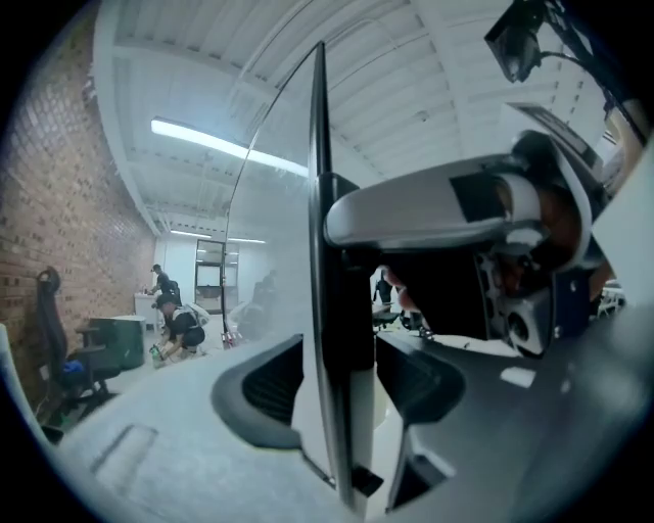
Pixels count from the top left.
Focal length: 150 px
Q: Where along the depth axis is pixel (x=206, y=138), counting from the camera?
(1) 3.76 m
(2) 0.87 m
(3) 1.42 m
(4) 2.31 m
A: 2
Q: If I'm looking through this camera, how far away is pixel (x=371, y=152)?
(1) 10.80 m
(2) 3.09 m
(3) 1.65 m
(4) 5.77 m
A: 3
Q: Has pixel (x=351, y=140) got more than 1 m of space between it and the camera?
(1) No
(2) Yes
A: 2
Q: Which is farther out, pixel (x=373, y=145) or pixel (x=389, y=131)?
(1) pixel (x=373, y=145)
(2) pixel (x=389, y=131)
A: 1
